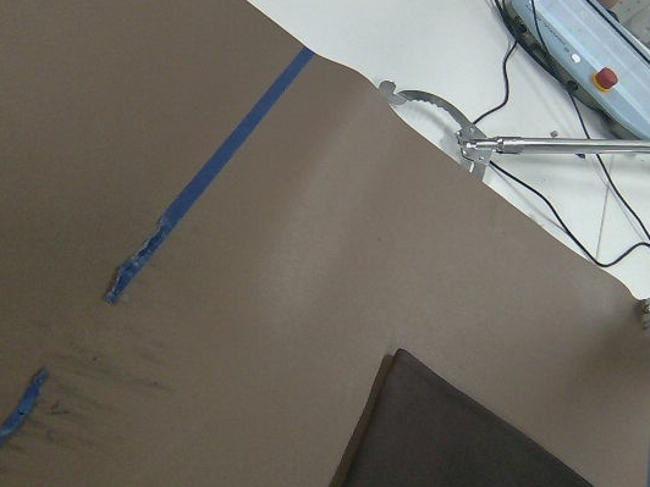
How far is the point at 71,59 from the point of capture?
0.357 metres

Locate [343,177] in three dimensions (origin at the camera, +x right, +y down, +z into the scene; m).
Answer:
(0.014, -0.048, 0.414)

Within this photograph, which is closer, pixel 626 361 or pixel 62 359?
pixel 62 359

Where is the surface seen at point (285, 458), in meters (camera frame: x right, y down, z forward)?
(-0.021, 0.117, 0.312)

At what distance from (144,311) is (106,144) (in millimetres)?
106

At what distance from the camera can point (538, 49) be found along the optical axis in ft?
2.625

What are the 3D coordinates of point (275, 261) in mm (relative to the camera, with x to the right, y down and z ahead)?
(-31, 11, 360)

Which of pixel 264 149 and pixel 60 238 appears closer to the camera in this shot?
pixel 60 238

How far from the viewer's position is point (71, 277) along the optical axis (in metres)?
0.303

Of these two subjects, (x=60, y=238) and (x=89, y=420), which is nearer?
(x=89, y=420)

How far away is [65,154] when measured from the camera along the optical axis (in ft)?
1.082

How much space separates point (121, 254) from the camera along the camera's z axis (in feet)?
1.049

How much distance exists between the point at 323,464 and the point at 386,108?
28.2 cm

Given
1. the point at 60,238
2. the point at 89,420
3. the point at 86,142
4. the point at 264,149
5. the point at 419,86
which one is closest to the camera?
the point at 89,420

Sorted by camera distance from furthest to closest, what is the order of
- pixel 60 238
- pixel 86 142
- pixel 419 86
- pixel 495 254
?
pixel 419 86 > pixel 495 254 > pixel 86 142 > pixel 60 238

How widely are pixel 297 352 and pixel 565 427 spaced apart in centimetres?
21.2

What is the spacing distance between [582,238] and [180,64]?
1.695 ft

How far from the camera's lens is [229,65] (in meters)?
0.410

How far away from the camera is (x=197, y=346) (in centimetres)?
31.7

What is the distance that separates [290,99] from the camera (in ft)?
1.387

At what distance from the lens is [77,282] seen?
304 millimetres

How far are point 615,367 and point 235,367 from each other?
31.7cm

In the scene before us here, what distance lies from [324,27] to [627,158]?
0.485 meters
